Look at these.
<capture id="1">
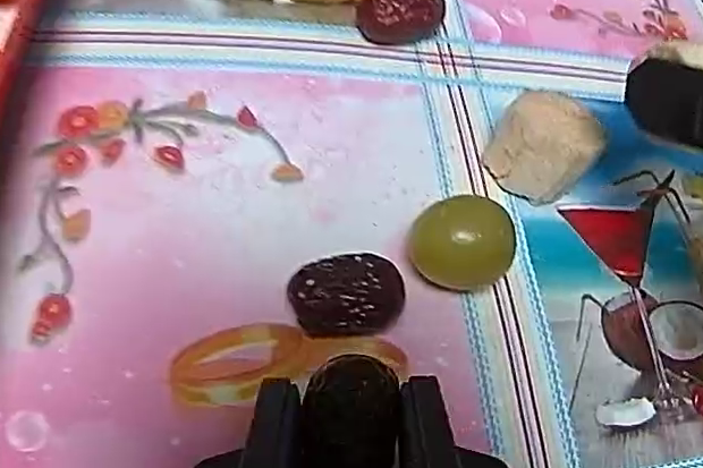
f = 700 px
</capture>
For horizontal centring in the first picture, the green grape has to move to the left.
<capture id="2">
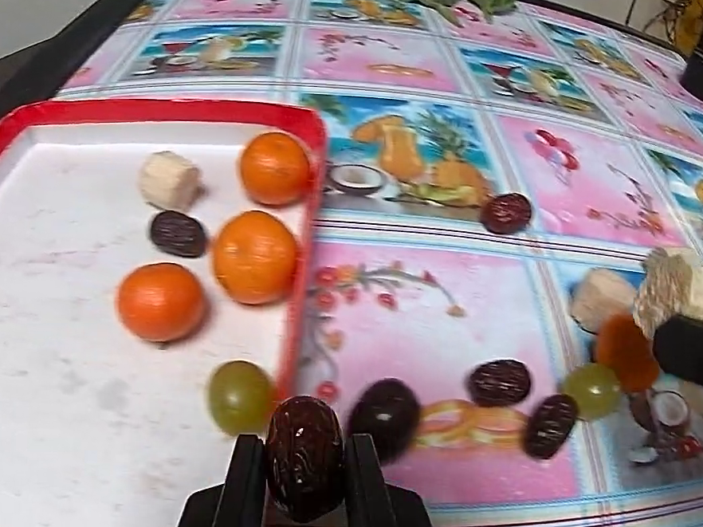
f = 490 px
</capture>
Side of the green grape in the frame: left.
